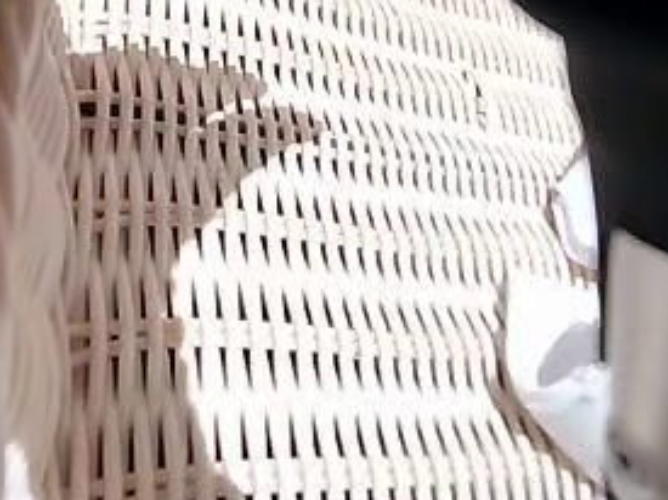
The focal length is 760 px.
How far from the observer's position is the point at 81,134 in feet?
0.528

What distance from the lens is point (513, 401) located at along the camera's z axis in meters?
0.203

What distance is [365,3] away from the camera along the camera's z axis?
0.239 m

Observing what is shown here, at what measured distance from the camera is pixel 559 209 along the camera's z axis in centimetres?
24.7

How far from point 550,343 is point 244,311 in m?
0.091

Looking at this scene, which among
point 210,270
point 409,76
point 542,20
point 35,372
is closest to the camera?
point 542,20

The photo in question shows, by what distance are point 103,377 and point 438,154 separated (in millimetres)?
125

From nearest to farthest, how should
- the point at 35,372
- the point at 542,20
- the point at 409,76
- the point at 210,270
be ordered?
the point at 542,20 < the point at 35,372 < the point at 210,270 < the point at 409,76

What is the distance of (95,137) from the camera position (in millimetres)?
164

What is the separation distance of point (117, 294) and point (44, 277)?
0.075 feet

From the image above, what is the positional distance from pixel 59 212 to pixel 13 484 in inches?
3.00

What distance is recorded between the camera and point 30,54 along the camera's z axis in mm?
93

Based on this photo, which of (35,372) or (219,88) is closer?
(35,372)

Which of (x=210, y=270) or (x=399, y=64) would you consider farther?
(x=399, y=64)

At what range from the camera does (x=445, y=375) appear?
19.4 cm

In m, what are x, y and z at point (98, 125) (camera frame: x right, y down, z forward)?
(-0.053, -0.028, 0.165)

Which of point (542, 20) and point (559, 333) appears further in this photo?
point (559, 333)

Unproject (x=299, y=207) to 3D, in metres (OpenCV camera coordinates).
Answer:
(-0.009, -0.011, 0.190)

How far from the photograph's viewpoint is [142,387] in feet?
0.480

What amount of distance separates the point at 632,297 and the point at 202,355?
0.101 meters

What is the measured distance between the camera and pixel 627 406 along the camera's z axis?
80mm

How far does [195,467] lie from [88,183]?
0.062 meters

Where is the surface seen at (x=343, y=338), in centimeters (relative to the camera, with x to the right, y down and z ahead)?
(0.2, 2.0, 18.1)
